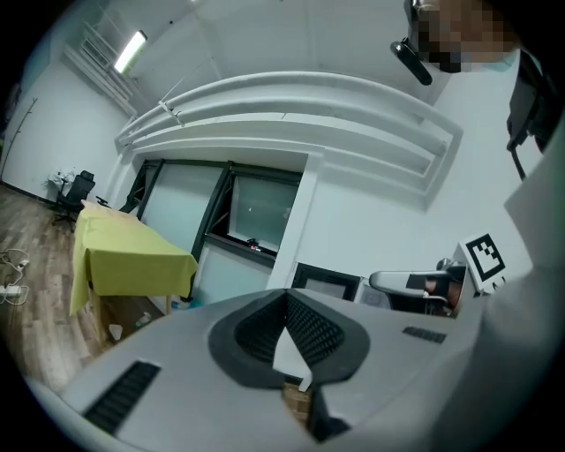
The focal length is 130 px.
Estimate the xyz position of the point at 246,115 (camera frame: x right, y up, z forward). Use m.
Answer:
(-0.312, 0.906, 0.909)

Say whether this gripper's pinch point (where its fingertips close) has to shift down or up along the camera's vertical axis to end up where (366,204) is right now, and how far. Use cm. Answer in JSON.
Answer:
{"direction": "up", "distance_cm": 18.6}

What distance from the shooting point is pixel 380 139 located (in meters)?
0.74

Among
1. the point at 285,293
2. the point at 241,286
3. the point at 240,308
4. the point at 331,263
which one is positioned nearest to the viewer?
the point at 240,308

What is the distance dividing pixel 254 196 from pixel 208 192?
1.624 ft

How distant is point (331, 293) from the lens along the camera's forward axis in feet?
1.79

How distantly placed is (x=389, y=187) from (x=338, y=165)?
0.42 meters

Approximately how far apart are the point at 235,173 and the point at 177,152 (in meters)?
0.85

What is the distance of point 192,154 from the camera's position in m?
1.25

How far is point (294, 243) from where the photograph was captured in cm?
78.7

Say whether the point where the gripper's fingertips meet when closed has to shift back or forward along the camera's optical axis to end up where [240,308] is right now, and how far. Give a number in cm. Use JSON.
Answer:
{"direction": "back", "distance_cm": 3.8}

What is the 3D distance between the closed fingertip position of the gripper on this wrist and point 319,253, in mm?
724

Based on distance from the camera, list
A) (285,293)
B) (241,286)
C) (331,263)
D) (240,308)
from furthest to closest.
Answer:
(241,286) > (331,263) > (285,293) > (240,308)

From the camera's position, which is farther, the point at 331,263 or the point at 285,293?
the point at 331,263

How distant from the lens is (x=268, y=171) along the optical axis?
1.19 meters

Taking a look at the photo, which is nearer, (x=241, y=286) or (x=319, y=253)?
(x=319, y=253)

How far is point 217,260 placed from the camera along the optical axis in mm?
1155

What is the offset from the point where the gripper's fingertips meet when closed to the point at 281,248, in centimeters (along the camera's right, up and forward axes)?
(-2.7, -9.4, 68.0)

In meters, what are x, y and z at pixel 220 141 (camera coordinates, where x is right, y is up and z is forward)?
(-0.588, 0.757, 1.046)

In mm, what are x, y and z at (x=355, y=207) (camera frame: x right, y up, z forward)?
(469, 106, 820)

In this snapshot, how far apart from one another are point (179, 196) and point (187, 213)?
288 mm

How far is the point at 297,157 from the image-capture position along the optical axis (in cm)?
96.7

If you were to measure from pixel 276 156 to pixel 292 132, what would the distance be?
22.8cm

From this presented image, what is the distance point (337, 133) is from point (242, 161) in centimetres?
88.8

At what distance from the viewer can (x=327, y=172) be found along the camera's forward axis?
0.89 metres

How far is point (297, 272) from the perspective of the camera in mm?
511
